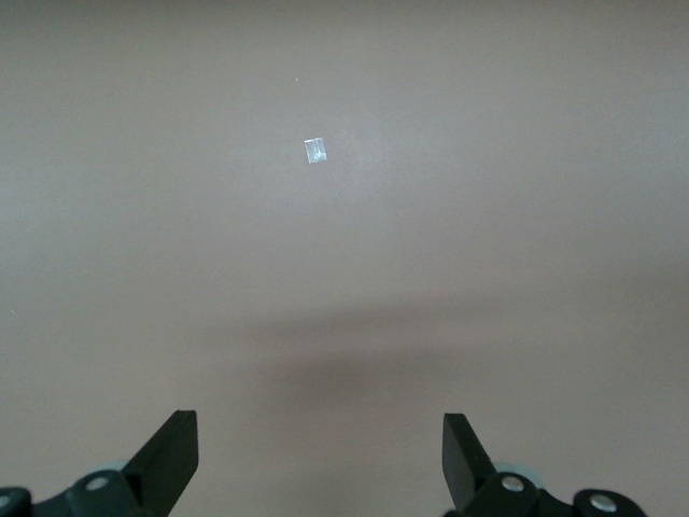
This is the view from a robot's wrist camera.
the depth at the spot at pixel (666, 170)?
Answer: 54 cm
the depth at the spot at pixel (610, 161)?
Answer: 54 cm
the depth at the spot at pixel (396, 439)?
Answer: 59 cm
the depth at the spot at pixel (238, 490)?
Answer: 60 cm
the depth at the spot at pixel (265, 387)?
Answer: 58 cm
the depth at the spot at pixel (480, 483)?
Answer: 11 cm
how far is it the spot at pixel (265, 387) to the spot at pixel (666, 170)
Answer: 61 cm
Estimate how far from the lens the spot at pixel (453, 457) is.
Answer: 13 cm
